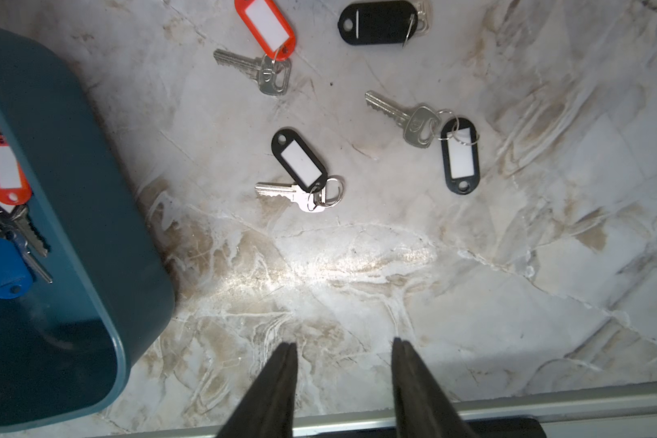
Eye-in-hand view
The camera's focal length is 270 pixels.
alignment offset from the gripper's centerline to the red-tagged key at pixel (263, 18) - left: 0.054 metres, up: 0.107 metres
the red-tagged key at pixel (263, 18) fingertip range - 0.184 metres
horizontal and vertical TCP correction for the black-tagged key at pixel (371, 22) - right: 0.014 metres, up: 0.105 metres
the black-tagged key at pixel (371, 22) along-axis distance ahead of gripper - 0.133 metres
